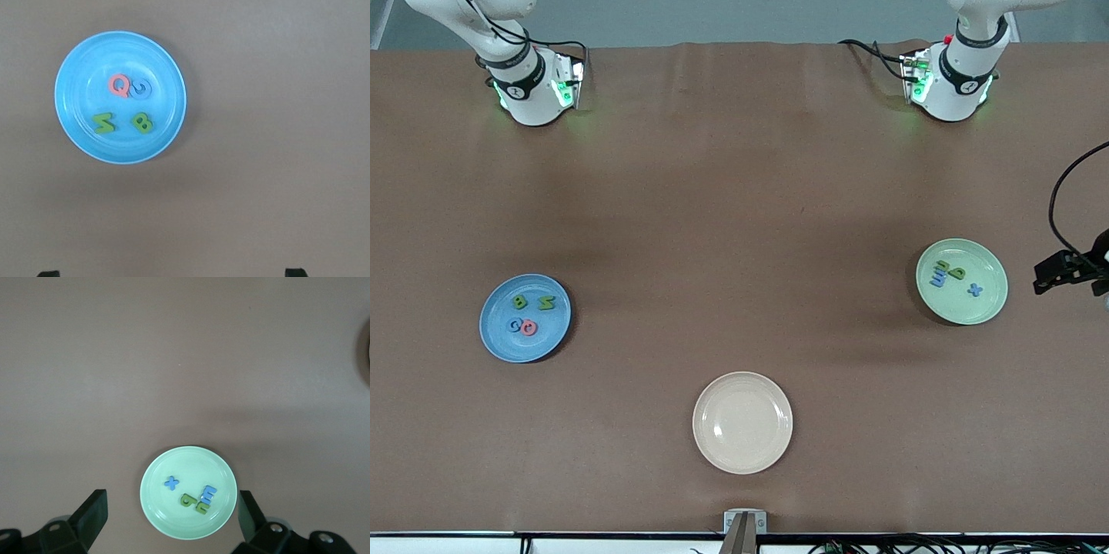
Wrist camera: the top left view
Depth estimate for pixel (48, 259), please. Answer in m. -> about 0.658 m
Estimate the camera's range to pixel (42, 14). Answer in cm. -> about 57.5 cm
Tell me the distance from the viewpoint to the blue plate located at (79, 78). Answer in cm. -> about 58.1 cm
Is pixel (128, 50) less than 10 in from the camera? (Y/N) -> N
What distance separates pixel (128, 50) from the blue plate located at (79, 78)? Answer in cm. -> about 8.7 cm
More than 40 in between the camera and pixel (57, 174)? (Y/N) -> N
